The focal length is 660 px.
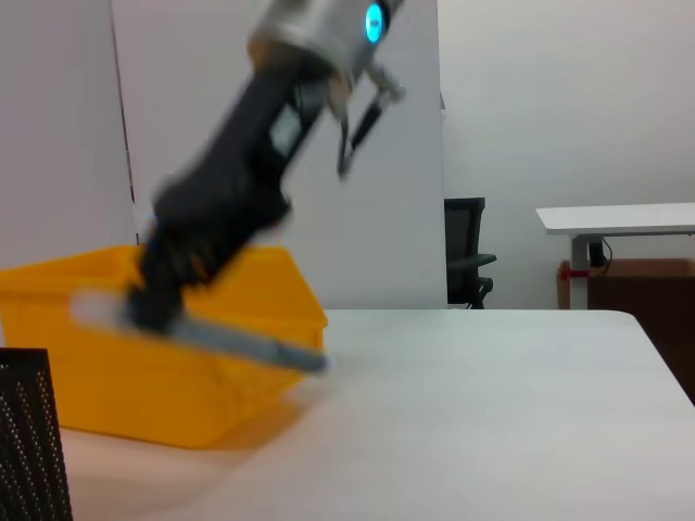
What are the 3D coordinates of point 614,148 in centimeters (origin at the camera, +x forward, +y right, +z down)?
(267.9, 109.8, -46.4)

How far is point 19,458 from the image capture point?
0.298 m

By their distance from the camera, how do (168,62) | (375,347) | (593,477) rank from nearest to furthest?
1. (593,477)
2. (375,347)
3. (168,62)

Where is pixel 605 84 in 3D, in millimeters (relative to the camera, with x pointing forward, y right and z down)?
(2638, 1046, -710)

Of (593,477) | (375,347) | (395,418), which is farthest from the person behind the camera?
(375,347)

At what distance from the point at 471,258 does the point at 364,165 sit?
3.615 ft

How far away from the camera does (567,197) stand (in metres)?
2.750

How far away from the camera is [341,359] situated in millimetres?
624

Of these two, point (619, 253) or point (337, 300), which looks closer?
point (337, 300)

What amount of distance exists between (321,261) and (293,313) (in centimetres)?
30.8

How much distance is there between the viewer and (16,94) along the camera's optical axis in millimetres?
664

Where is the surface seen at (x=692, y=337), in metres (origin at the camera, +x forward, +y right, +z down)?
(2.153, 1.133, 0.238)

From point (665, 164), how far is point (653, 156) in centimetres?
5.5

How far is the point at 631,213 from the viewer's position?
2.230 meters

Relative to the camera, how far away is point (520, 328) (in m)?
0.691

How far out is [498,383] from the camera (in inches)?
21.31

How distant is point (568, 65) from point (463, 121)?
0.453 metres

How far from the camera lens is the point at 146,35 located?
819 millimetres

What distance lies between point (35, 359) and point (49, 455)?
0.156ft

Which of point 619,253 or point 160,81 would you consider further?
point 619,253

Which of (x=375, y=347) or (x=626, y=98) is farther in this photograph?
(x=626, y=98)

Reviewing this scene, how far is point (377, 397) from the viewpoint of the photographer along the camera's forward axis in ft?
1.727

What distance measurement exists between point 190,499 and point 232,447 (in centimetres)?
6.8
